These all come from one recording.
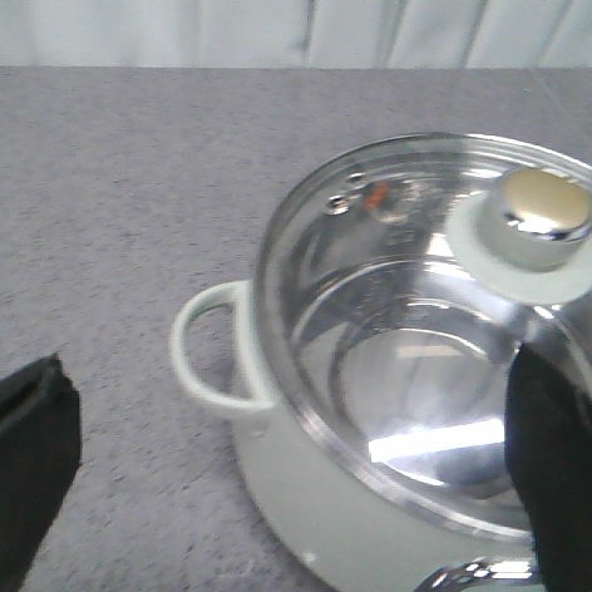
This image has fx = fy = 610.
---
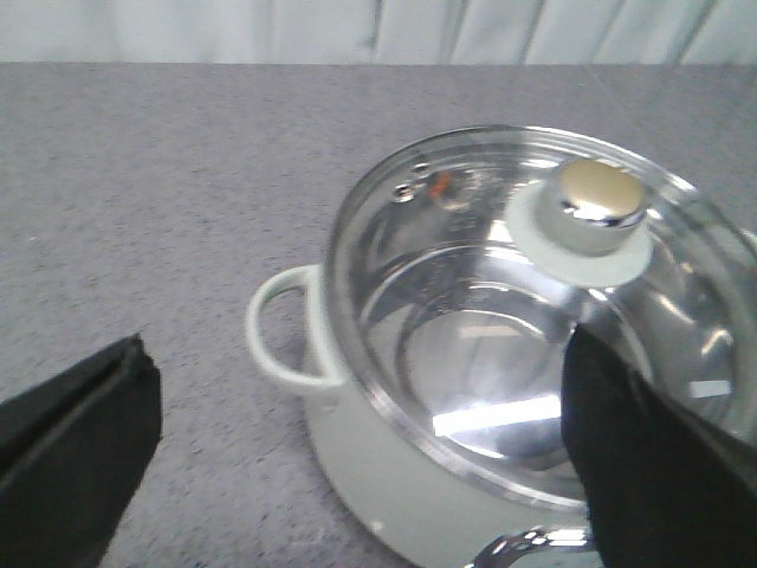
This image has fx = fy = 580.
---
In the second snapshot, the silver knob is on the right.
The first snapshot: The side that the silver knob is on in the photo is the right.
